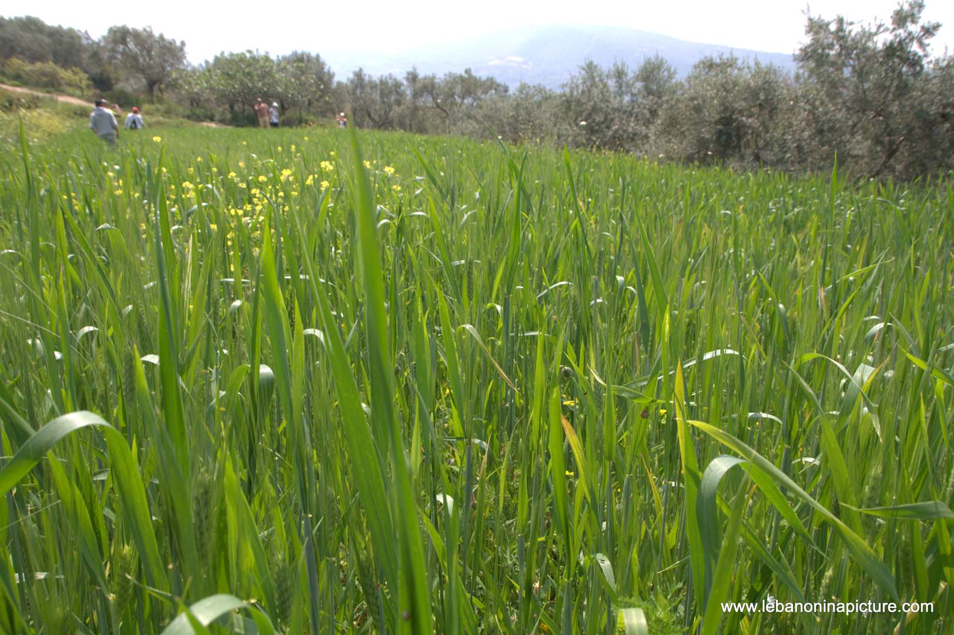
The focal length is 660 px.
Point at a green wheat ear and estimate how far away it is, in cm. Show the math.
Pixel: (203, 512)
Edges: (203, 465), (203, 567)
Size in pixels = 567 - 465 = 102 px
Physical size ≈ 8.0 cm
Depth = focal length × physical size / size in pixels = 660 × 8.0 / 102 = 51.8 cm
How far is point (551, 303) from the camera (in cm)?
57.6
